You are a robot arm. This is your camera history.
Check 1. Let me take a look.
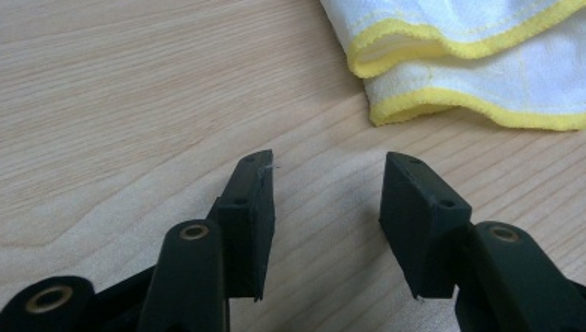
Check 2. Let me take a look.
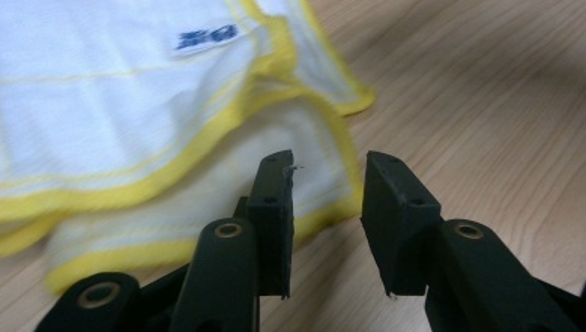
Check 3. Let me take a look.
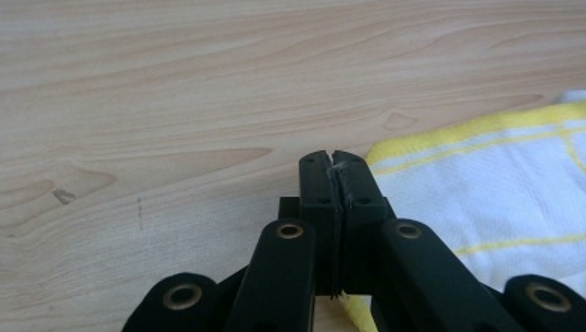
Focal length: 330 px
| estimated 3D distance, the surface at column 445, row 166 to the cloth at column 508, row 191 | 3 cm |
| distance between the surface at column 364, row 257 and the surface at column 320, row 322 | 6 cm |
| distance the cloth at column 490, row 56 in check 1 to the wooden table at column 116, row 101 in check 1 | 15 cm |
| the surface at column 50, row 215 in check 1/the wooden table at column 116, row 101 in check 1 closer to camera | The surface at column 50, row 215 in check 1 |
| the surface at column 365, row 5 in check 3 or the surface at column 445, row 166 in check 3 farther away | The surface at column 365, row 5 in check 3 |
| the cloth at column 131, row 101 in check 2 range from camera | 11 cm |
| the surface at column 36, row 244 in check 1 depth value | 10 cm |
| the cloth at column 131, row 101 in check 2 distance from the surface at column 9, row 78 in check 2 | 3 cm |
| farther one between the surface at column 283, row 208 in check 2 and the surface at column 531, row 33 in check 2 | The surface at column 531, row 33 in check 2 |
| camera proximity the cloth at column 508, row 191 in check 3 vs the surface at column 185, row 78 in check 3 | The cloth at column 508, row 191 in check 3 |
